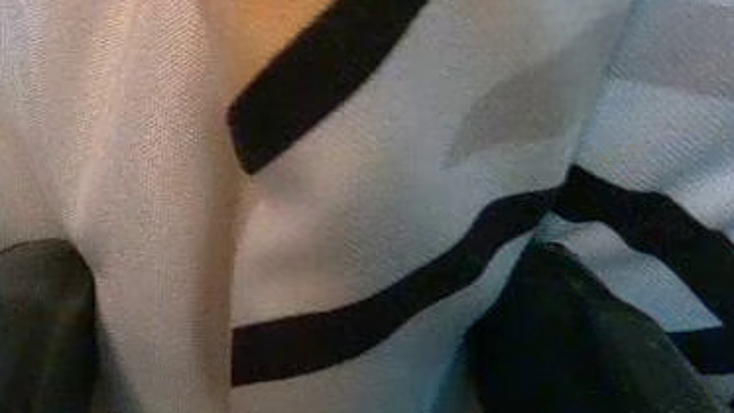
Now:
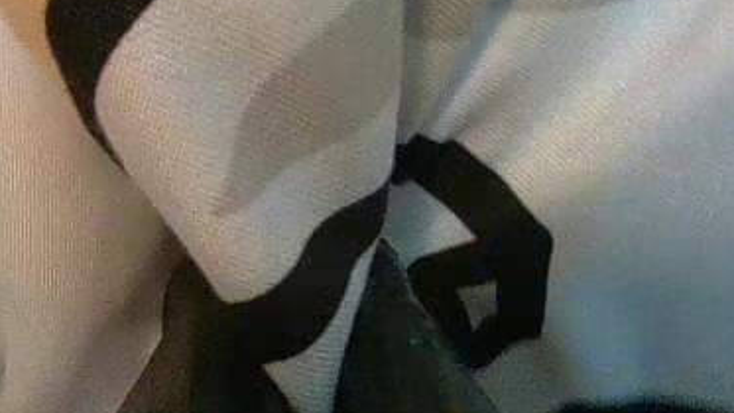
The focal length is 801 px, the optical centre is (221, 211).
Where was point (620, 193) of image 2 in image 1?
out of view
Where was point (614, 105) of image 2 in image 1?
out of view
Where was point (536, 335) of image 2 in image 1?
out of view
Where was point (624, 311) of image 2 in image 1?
out of view
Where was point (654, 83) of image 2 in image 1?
out of view
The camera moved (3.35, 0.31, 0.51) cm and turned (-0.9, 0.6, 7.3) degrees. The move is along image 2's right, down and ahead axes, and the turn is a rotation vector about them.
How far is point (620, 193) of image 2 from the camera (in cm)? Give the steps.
Match in image 1: out of view, so can't triangulate
Depth ≈ 8.6 cm
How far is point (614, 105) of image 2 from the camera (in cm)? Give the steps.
Match in image 1: out of view, so can't triangulate
Depth ≈ 8.3 cm
